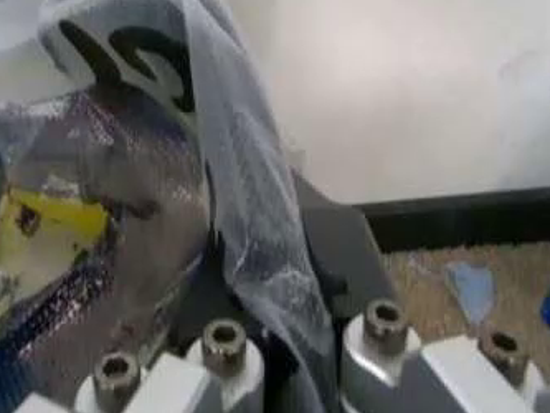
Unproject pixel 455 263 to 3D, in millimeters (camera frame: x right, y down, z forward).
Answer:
(166, 40, 532)

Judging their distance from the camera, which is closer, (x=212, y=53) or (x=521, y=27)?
(x=212, y=53)

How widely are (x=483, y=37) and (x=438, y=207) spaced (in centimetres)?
13.6

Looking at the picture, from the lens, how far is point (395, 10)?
40.7 centimetres

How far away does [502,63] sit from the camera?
1.456ft

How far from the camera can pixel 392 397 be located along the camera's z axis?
0.291 ft

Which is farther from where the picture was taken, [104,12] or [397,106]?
[397,106]

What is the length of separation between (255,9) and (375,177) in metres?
0.174

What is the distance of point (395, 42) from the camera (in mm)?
422

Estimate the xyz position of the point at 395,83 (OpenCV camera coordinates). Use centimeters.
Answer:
(9.4, -7.4, 44.3)

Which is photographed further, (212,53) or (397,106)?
(397,106)

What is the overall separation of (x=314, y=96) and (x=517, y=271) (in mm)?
237

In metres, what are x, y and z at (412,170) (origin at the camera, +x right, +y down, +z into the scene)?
(0.119, -0.024, 0.499)

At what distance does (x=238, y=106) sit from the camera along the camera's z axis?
0.347ft

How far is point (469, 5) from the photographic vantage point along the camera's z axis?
1.349 feet

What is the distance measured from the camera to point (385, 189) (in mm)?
508

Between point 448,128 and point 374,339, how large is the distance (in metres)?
0.408

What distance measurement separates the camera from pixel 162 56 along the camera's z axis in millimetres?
115

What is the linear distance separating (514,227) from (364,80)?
20.3 centimetres

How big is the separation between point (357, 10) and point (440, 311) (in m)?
0.226

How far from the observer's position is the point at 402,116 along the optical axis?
46.3 centimetres
